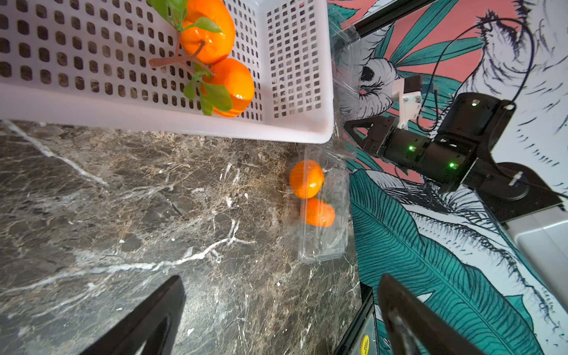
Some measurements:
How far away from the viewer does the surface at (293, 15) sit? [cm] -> 30.2 centimetres
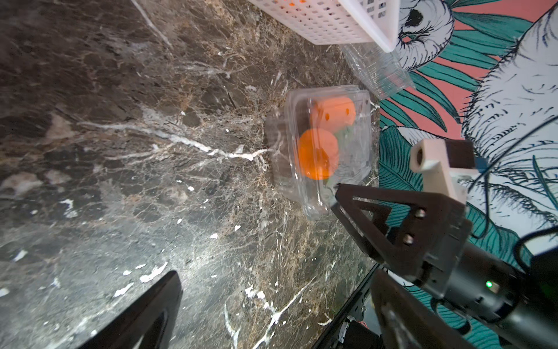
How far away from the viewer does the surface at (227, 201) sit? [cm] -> 21.1 centimetres
